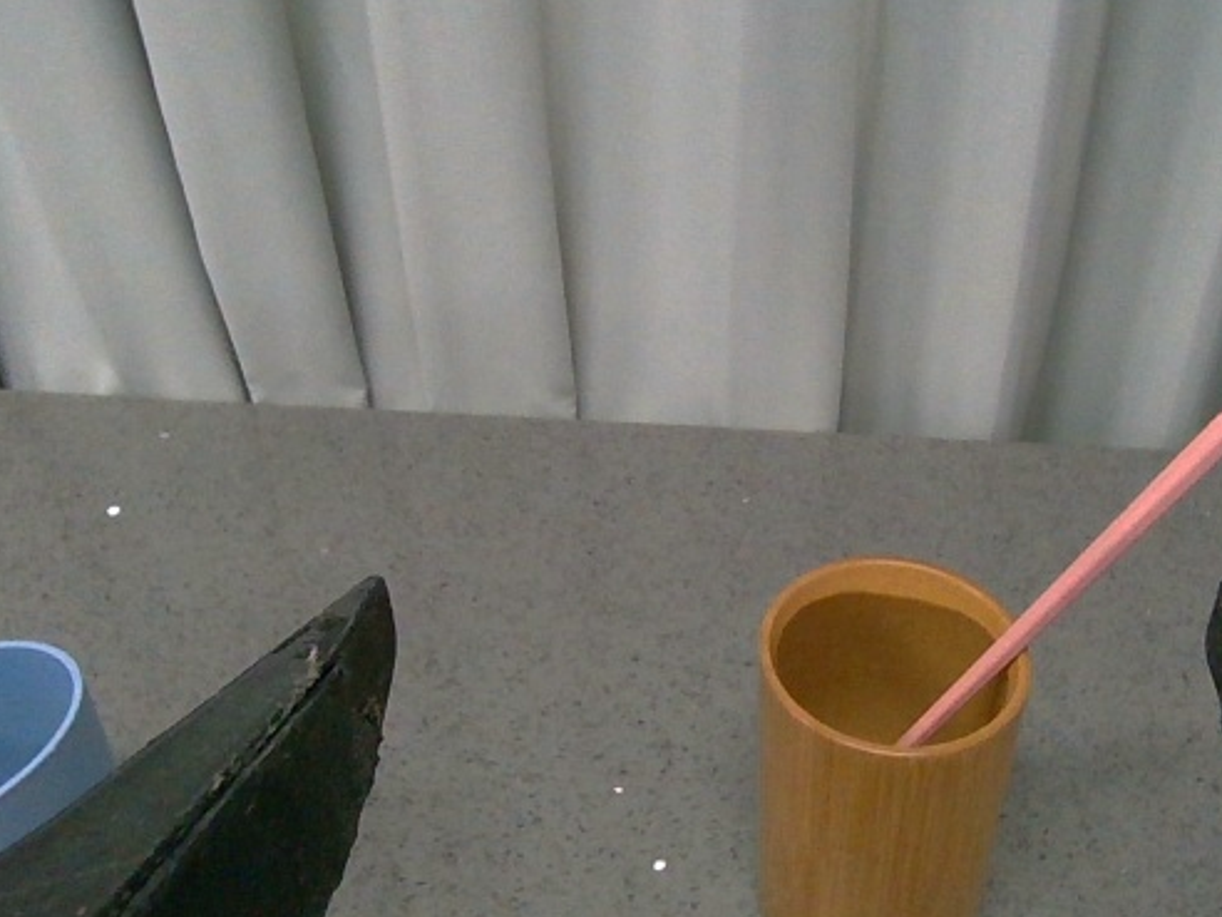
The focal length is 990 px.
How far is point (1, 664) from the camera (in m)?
0.34
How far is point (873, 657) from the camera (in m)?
0.35
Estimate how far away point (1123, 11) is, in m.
0.56
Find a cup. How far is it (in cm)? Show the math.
Pixel: (875, 828)
Edge pixels: (761, 761), (1012, 761)
Size in pixels = 1012 - 761 = 251 px
True size ≈ 7.6 cm
Depth = focal length * true size / size in pixels = 990 * 7.6 / 251 = 30.0 cm
